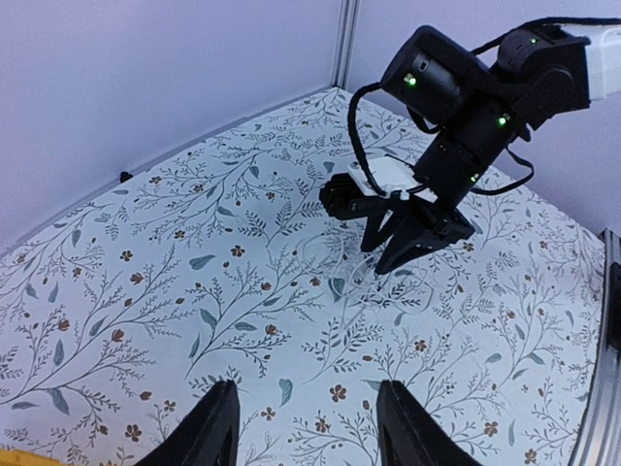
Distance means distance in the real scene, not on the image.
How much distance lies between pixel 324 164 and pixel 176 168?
23.7cm

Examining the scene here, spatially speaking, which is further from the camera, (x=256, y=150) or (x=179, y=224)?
(x=256, y=150)

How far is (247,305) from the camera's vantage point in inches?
13.48

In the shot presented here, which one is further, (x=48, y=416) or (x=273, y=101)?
(x=273, y=101)

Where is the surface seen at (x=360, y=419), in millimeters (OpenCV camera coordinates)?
(49, 177, 269)

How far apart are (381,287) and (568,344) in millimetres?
278

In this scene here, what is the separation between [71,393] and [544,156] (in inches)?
33.13

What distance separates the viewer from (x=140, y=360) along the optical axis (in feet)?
0.933

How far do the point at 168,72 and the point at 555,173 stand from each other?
0.746m

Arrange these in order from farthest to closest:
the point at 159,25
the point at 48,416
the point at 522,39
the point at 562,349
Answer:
1. the point at 159,25
2. the point at 562,349
3. the point at 48,416
4. the point at 522,39

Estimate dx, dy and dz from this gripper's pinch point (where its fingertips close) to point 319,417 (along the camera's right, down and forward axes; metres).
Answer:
(0.011, 0.121, 0.175)

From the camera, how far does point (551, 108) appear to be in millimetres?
192

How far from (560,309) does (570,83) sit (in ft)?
1.102

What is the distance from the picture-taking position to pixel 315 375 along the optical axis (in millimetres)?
297

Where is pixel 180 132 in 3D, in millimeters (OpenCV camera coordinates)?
(-221, -168, 535)

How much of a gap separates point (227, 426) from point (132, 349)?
10.62 inches

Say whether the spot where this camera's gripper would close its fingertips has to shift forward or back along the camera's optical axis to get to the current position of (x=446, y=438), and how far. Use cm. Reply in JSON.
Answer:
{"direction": "back", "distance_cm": 3.5}

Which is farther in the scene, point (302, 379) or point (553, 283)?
point (553, 283)

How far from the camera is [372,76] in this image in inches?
29.03

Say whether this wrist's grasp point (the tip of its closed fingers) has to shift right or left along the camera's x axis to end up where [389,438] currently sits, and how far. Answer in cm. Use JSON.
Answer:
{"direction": "right", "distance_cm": 2.3}

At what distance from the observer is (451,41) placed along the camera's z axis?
215 millimetres

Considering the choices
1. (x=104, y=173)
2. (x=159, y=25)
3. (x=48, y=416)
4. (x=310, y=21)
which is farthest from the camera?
(x=310, y=21)

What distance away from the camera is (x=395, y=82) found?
232mm

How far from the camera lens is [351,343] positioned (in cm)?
32.4

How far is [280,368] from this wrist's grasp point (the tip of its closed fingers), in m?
0.223

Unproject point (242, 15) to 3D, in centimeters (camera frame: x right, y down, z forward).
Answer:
(-11.2, -36.7, 48.1)

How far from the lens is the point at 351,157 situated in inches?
21.54
